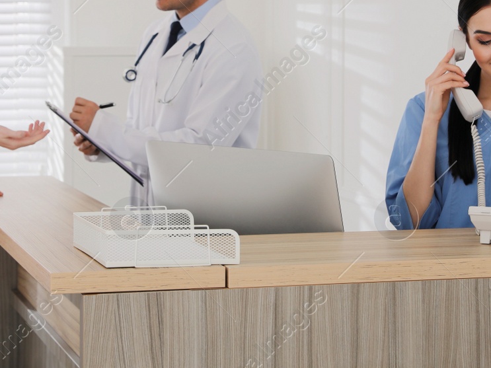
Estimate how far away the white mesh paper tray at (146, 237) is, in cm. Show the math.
Opposite edges: (73, 239), (237, 234)
Physical size ≈ 26.9 cm
Size in pixels = √((237 - 73)² + (239 - 234)²) = 164 px
Focal length ≈ 900 px
Depth = focal length · physical size / size in pixels = 900 · 26.9 / 164 = 147.6 cm
